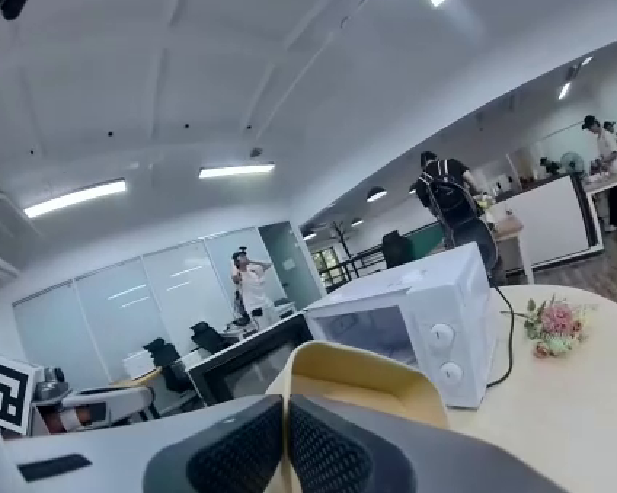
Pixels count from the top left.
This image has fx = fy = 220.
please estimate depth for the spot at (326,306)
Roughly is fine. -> 55 centimeters.
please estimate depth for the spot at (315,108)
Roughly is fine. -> 379 centimeters.
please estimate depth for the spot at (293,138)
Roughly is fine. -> 432 centimeters.
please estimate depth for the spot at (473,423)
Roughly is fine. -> 26 centimeters.
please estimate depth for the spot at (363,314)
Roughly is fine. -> 77 centimeters.
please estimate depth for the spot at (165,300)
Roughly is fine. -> 296 centimeters.
